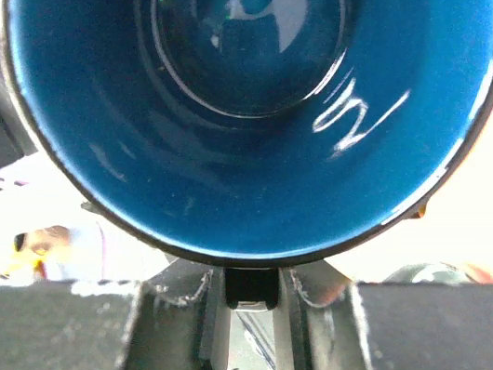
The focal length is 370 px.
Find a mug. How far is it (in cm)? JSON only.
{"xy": [259, 104], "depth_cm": 14.8}
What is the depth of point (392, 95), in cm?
10.4
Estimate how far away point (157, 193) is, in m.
0.096
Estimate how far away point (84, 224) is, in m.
0.723
